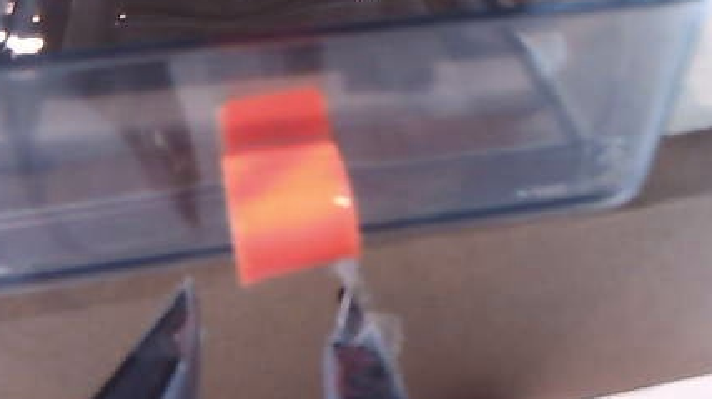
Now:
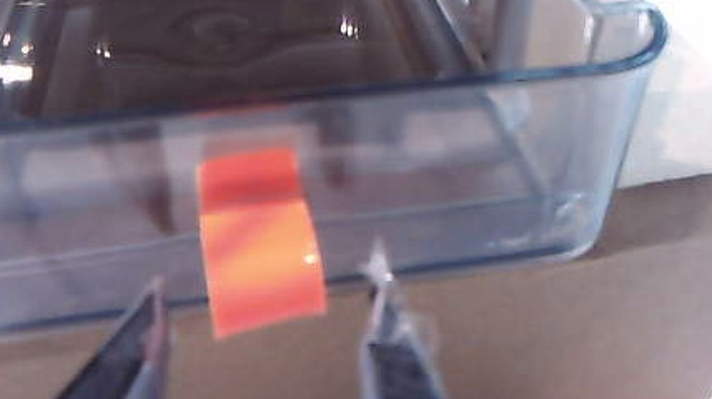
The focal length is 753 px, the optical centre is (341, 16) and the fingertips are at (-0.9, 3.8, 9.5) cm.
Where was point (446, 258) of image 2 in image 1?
[479, 206]
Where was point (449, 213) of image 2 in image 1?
[484, 160]
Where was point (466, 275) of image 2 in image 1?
[499, 224]
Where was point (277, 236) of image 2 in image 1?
[306, 180]
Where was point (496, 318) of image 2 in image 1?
[527, 271]
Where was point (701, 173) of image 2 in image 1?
out of view
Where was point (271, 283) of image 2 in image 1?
[302, 228]
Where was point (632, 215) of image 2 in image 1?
[673, 163]
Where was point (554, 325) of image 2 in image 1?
[588, 278]
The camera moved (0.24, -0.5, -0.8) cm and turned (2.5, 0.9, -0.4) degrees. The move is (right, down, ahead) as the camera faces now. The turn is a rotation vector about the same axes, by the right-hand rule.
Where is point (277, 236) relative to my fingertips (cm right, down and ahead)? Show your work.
Same point in image 1: (306, 180)
Lens distortion: small
With the camera's turn undone = (306, 180) rotated by (-2.5, -0.9, 0.4) degrees = (292, 215)
Disparity in y = 215 − 236 = -21 px
Pixels from centre = 215 − 16 = 199 px
Depth = (focal length × move down − pixels from centre × move ahead) ÷ disparity = (753 × (-0.5) − 199 × (-0.8)) ÷ (-21) = (-376.5 − (-159.2)) ÷ (-21) = -217.3 ÷ (-21) = 10.3 cm
Right of the camera = (x − centre x) × depth ÷ focal length = (277 − 341) × 10.3 ÷ 753 = -0.9 cm
Down from the camera = (y − centre y) × depth ÷ focal length = (236 − 16) × 10.3 ÷ 753 = 3.0 cm
From the fingertips = (right, down, depth) − fingertips = (-0.9, 3.0, 10.3) − (-0.9, 3.8, 9.5) = (0.0, -0.8, 0.8) cm
Between the fingers? maybe
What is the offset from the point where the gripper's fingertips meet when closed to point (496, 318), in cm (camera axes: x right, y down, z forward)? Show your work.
Same point in image 1: (527, 271)
Lens distortion: small
With the camera's turn undone = (527, 271) rotated by (-2.5, -0.9, 0.4) degrees = (515, 308)
Disparity in x = 515 − 496 = 19 px
Pixels from centre = 515 − 341 = 174 px
Depth = (focal length × move right − pixels from centre × move ahead) ÷ disparity = (753 × 0.24 − 174 × (-0.8)) ÷ 19 = (180.72 − (-139.2)) ÷ 19 = 319.92 ÷ 19 = 16.8 cm
Right of the camera = (x − centre x) × depth ÷ focal length = (496 − 341) × 16.8 ÷ 753 = 3.5 cm
Down from the camera = (y − centre y) × depth ÷ focal length = (318 − 16) × 16.8 ÷ 753 = 6.7 cm
From the fingertips = (right, down, depth) − fingertips = (3.5, 6.7, 16.8) − (-0.9, 3.8, 9.5) = (4.4, 2.9, 7.3) cm
Between the fingers? no
